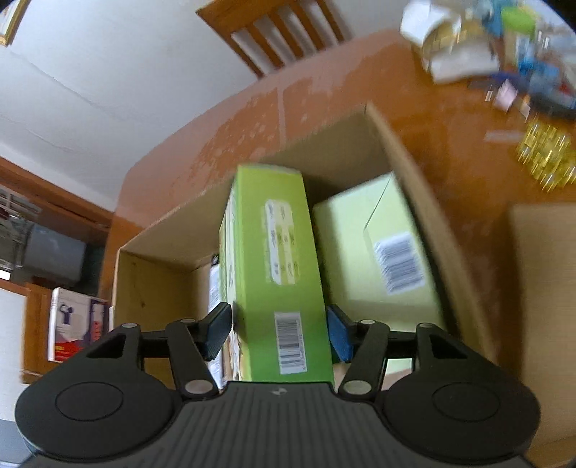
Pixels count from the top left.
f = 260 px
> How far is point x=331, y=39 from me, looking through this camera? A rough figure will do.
73 cm
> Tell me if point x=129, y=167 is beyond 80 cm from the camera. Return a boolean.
true
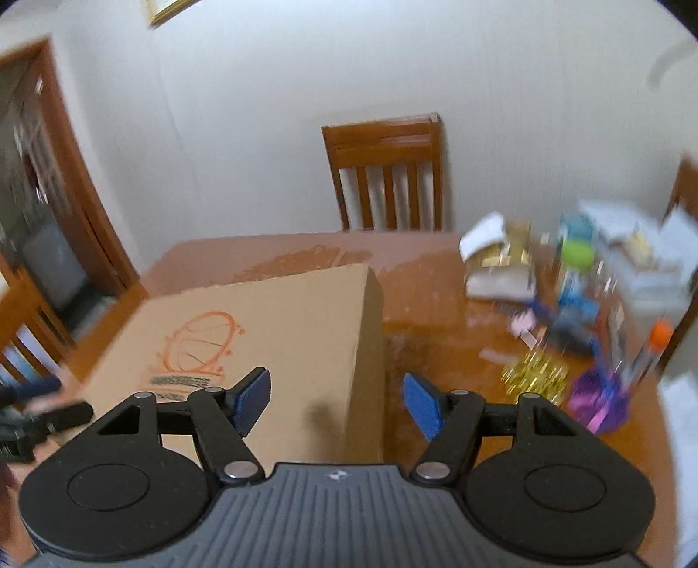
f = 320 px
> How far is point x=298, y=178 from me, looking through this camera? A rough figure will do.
121 cm
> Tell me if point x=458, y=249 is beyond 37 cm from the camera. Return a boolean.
true
